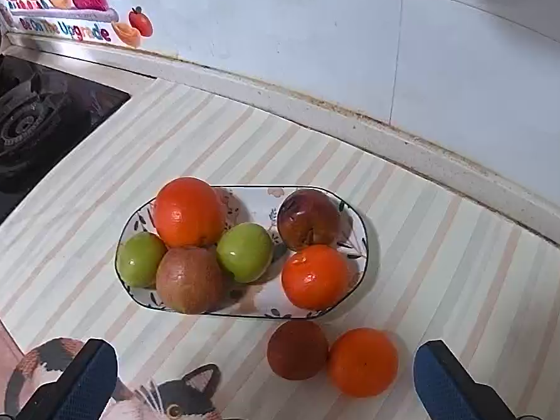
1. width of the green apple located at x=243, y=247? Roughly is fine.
0.05 meters.
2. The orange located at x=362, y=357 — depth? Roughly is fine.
0.31 meters.
